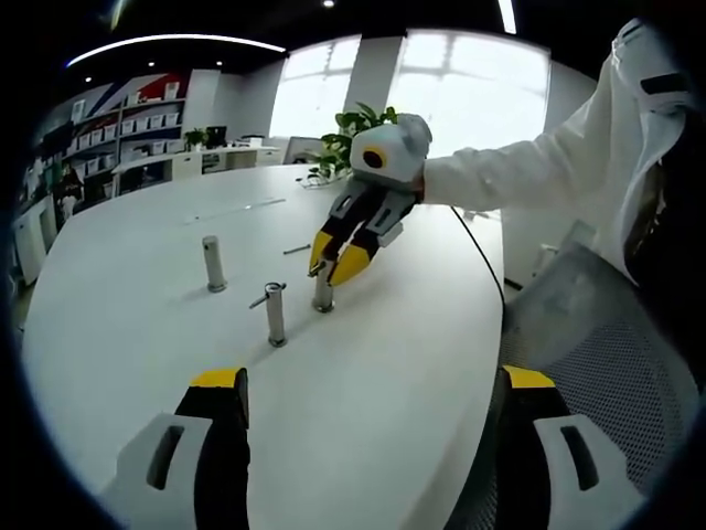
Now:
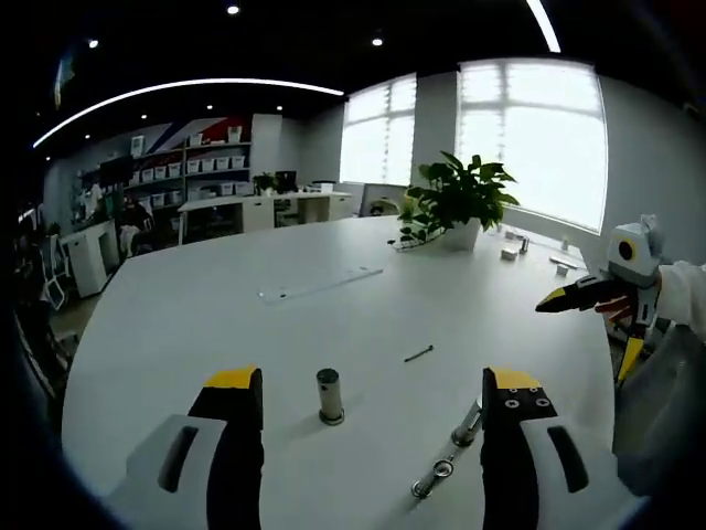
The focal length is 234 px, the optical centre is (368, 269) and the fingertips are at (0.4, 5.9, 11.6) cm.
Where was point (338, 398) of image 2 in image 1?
[218, 259]
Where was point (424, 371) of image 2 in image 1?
[298, 260]
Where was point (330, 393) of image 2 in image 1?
[212, 253]
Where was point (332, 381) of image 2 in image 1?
[213, 243]
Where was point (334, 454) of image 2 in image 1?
[214, 311]
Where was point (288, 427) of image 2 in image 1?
[183, 296]
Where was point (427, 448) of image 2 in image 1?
[290, 312]
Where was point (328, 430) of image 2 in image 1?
[212, 295]
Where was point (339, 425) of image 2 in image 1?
[221, 292]
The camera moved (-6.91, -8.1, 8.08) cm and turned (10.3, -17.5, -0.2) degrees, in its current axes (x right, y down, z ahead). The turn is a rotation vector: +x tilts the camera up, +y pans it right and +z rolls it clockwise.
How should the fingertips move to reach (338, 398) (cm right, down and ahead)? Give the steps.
In image 1: (218, 259)
Lens distortion: too large to triangulate
Depth ≈ 18.8 cm
Right of the camera ≈ -2.8 cm
Down from the camera ≈ 11.7 cm
From the fingertips = (right, down, depth) - fingertips = (-2.8, 11.7, 18.8) - (0.4, 5.9, 11.6) = (-3.2, 5.8, 7.2) cm
Would the fingertips close on that exact spot? no
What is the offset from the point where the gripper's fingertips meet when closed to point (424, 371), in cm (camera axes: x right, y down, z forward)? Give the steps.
In image 1: (298, 260)
Lens distortion: too large to triangulate
Depth ≈ 27.4 cm
Right of the camera ≈ 7.1 cm
Down from the camera ≈ 13.1 cm
From the fingertips = (right, down, depth) - fingertips = (7.1, 13.1, 27.4) - (0.4, 5.9, 11.6) = (6.7, 7.2, 15.8) cm
Would the fingertips close on that exact spot? no
